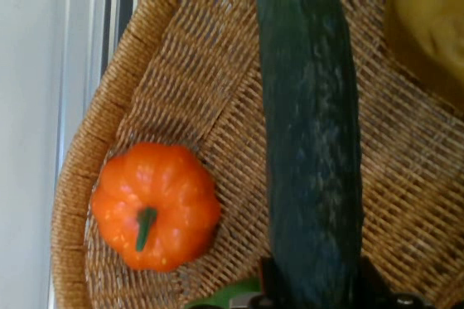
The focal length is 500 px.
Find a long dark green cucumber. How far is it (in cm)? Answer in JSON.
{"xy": [310, 166], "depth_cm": 15.6}
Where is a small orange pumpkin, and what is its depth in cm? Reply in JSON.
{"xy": [154, 205], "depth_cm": 29.3}
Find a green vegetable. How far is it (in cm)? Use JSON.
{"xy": [223, 296], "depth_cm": 25.8}
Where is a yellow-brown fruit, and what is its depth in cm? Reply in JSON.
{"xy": [447, 41], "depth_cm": 22.7}
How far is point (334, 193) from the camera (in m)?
0.156
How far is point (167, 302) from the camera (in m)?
0.355
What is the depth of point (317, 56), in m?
0.156
